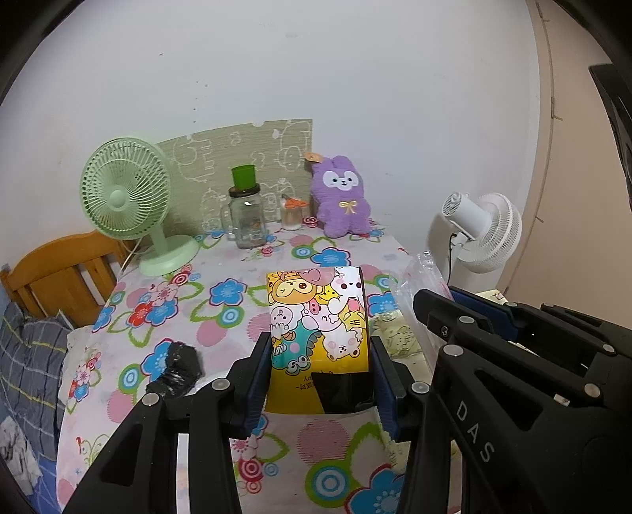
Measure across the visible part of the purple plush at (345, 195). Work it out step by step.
True span ≈ 11.5 cm
Endpoints: (318, 202), (363, 191)
Apparent span = √((363 - 318)² + (202 - 191)²) = 46 px
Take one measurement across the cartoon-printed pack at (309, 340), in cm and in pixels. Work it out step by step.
True span ≈ 4.1 cm
Endpoints: (272, 340), (367, 340)
Apparent span = 367 - 272 = 95 px
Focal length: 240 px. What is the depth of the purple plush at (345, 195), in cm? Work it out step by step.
Depth = focal length · true span / apparent span = 240 · 11.5 / 46 = 60.0 cm
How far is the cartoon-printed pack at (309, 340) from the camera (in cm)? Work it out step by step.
Depth = focal length · true span / apparent span = 240 · 4.1 / 95 = 10.4 cm
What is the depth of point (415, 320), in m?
0.13
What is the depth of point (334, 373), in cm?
9.3
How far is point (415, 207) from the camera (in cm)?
76.0
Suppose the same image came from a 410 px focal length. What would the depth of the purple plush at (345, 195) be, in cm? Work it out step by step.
Depth = focal length · true span / apparent span = 410 · 11.5 / 46 = 102.5 cm
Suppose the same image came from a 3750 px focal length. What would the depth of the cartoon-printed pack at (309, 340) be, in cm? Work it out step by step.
Depth = focal length · true span / apparent span = 3750 · 4.1 / 95 = 161.8 cm
